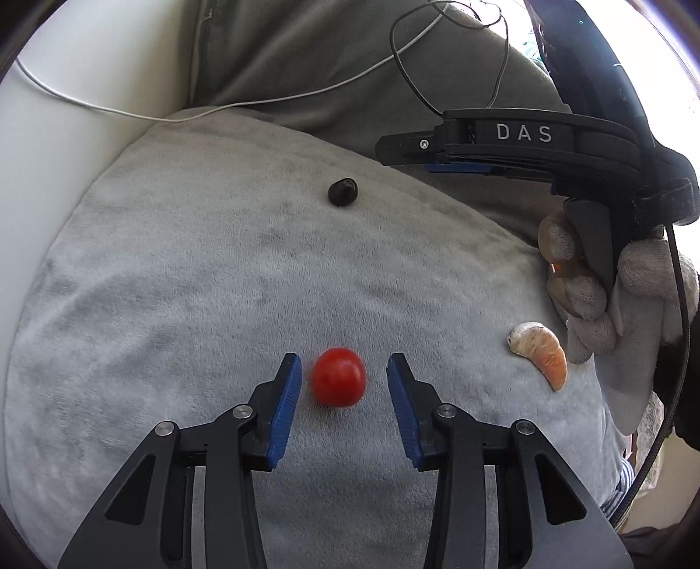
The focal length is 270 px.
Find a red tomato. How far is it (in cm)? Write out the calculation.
Position in the image: (339, 380)
Edges: (310, 377), (365, 377)
Apparent size = 365 − 310 = 55 px
Physical size ≈ 2.8 cm
Distance from the camera = focal length × physical size ÷ apparent size = 270 × 2.8 ÷ 55 = 13.7 cm
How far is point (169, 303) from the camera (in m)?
0.132
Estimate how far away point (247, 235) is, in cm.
16.9
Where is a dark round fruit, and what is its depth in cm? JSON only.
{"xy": [341, 192], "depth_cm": 20.0}
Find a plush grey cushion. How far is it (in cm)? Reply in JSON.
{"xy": [208, 258], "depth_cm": 15.3}
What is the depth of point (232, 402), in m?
0.123
